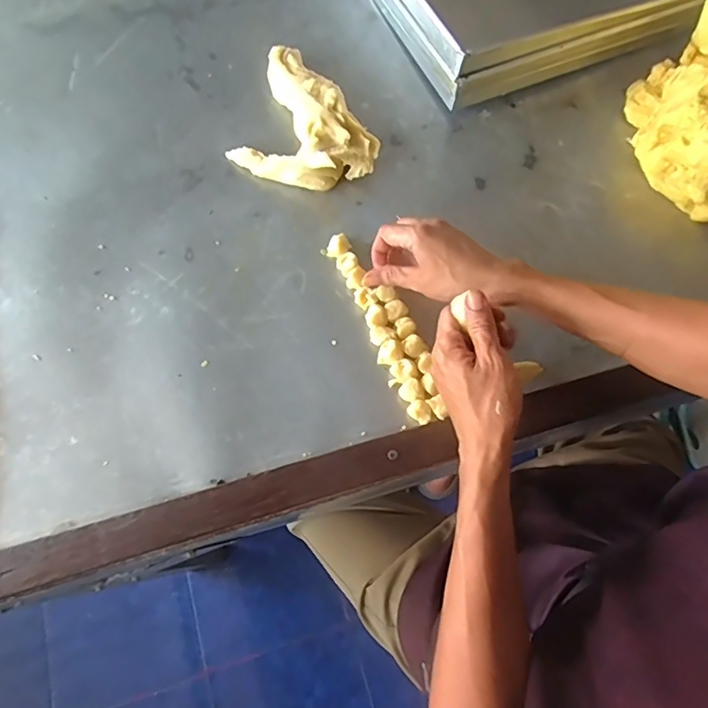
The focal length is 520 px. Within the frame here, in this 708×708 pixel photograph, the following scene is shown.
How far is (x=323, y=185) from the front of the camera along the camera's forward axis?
1.843 ft

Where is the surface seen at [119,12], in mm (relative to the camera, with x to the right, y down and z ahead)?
(-302, -438, 665)

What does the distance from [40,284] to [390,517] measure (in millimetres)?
454

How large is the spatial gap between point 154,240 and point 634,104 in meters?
0.556

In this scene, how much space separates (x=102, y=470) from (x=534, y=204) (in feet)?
1.679

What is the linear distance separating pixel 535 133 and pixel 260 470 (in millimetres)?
485

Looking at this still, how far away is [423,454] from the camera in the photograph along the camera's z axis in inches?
18.05

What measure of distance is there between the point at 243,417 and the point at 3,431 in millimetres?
224

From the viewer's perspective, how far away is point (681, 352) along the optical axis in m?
0.393

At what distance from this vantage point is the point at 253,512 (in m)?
0.443

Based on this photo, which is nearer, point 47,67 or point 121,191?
point 121,191

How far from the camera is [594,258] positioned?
1.805 feet

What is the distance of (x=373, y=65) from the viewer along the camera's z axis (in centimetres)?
63.6

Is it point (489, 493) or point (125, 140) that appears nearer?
point (489, 493)

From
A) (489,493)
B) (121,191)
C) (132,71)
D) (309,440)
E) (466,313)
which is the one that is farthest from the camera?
(132,71)

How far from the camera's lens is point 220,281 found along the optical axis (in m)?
0.535

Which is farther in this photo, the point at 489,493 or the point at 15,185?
the point at 15,185

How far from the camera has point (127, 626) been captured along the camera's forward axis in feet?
3.601

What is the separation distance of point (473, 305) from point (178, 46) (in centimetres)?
52.2

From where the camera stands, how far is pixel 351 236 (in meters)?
0.558

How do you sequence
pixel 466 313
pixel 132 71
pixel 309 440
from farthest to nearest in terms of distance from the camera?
pixel 132 71 → pixel 309 440 → pixel 466 313

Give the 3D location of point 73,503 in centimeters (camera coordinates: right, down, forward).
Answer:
(-24.6, 13.1, 45.5)

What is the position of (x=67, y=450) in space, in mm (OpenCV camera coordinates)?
(-262, 88, 474)
